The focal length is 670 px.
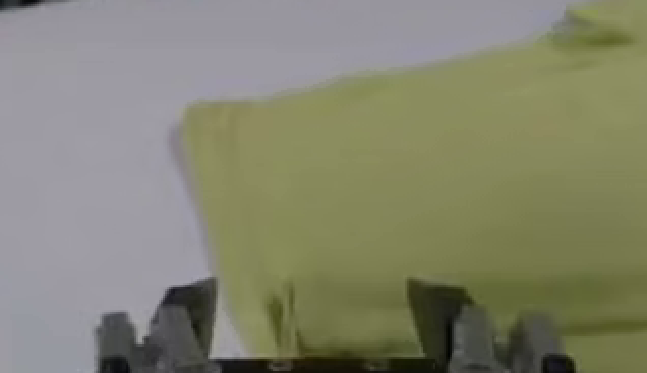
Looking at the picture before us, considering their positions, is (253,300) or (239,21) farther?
(239,21)

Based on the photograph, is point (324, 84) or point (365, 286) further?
point (324, 84)

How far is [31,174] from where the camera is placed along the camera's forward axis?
0.39 meters

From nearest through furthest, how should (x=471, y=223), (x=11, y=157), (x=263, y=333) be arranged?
(x=263, y=333) < (x=471, y=223) < (x=11, y=157)

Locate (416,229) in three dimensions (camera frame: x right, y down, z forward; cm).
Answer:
(4.4, 2.0, 33.4)

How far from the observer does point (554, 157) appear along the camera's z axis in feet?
1.22

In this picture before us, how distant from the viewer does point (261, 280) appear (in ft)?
1.03

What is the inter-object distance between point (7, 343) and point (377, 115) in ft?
0.79

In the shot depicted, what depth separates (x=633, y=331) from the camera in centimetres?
28.6

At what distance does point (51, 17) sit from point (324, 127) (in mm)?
303

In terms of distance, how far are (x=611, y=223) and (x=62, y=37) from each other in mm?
426

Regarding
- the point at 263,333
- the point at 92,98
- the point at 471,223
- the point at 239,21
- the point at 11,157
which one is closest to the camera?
the point at 263,333

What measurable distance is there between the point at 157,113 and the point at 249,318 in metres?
0.19

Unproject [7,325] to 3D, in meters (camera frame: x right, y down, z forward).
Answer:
(-0.147, 0.064, 0.306)

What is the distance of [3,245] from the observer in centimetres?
34.6

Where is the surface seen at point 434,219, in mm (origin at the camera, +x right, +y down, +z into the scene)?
(54, 16, 340)

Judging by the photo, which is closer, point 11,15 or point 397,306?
point 397,306

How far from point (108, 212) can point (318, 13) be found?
0.833 feet

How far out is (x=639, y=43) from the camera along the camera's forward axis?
464 mm

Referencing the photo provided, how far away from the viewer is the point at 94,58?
498mm

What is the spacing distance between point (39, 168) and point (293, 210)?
16.5 centimetres

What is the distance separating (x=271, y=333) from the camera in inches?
11.44

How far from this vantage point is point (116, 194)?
14.72 inches
